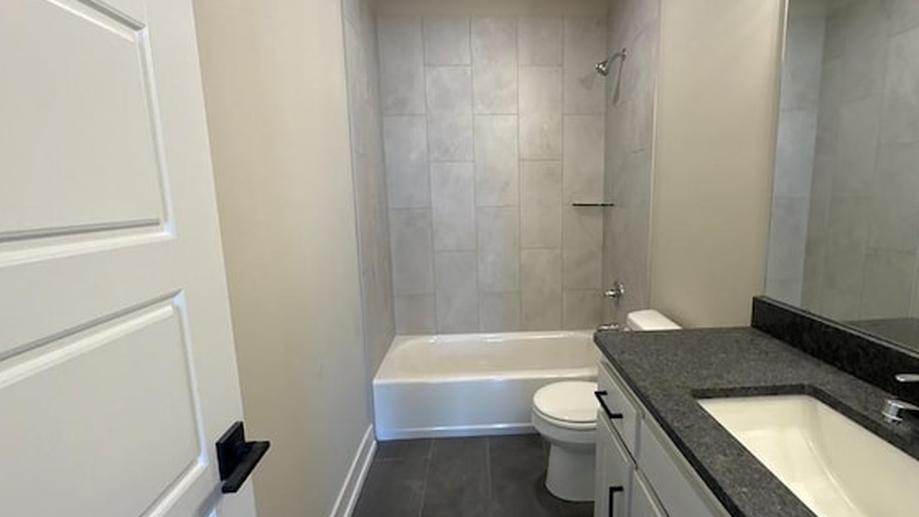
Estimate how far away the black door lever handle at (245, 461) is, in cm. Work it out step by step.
Edge pixels: (263, 440), (223, 494)
True size ≈ 11.8 cm
Size in pixels = √((263 - 223)² + (494 - 440)²) = 67 px
Focal length ≈ 430 px
Depth = focal length · true size / size in pixels = 430 · 11.8 / 67 = 75.7 cm
